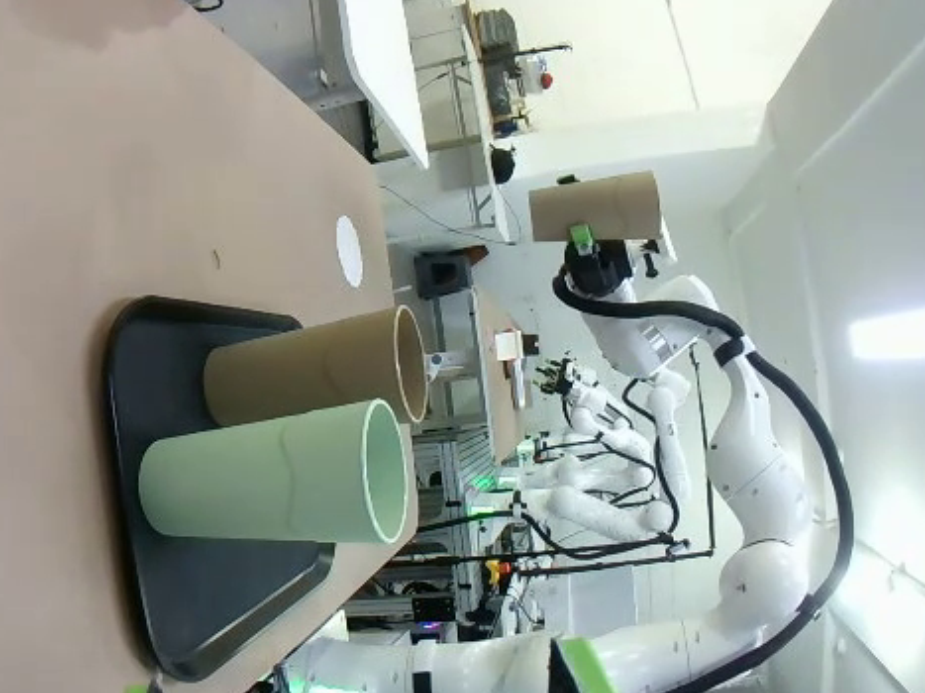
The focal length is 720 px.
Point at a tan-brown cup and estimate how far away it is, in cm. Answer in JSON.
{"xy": [365, 357], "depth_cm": 47.9}
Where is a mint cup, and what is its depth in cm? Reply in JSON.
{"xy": [319, 476], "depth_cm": 38.6}
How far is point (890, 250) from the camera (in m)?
2.562
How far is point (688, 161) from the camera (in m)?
4.112
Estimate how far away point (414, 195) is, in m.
4.443
